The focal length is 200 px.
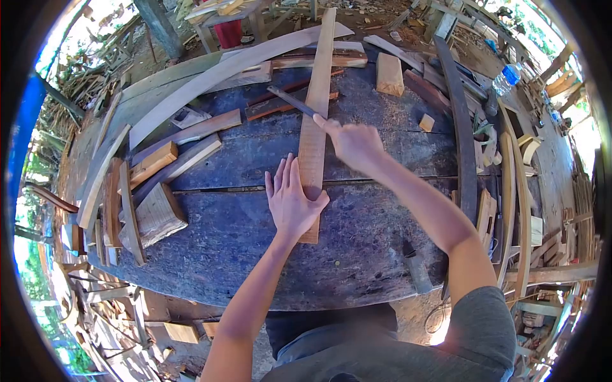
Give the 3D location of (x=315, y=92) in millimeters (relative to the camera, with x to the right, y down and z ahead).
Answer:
(17, -230, 414)

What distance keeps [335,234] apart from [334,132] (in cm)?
20.2

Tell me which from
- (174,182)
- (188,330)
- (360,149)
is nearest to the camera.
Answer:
(360,149)

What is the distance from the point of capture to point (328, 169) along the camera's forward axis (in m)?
0.420

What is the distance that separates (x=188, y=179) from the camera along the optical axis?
41.5 cm

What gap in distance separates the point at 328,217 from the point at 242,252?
7.69 inches

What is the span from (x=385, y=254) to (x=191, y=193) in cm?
46.0

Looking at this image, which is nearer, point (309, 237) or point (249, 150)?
point (309, 237)

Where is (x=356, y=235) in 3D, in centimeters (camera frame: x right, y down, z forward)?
(10.0, 8.9, 38.7)

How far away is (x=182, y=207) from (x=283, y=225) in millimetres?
262

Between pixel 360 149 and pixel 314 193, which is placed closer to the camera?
pixel 360 149

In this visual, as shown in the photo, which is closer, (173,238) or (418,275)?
(418,275)

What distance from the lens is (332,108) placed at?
45.1 cm

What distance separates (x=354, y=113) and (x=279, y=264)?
14.95 inches

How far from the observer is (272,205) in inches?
15.04

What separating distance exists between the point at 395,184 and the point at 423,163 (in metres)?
0.179

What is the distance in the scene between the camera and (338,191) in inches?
16.06

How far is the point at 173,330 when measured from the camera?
2.753ft

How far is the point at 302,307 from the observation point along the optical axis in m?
0.359

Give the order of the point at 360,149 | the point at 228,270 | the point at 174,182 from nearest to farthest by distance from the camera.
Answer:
the point at 360,149 → the point at 228,270 → the point at 174,182

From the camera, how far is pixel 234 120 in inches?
16.97

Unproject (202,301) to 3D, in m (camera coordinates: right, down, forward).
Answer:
(-0.248, 0.257, 0.358)

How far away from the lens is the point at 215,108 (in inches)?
18.38
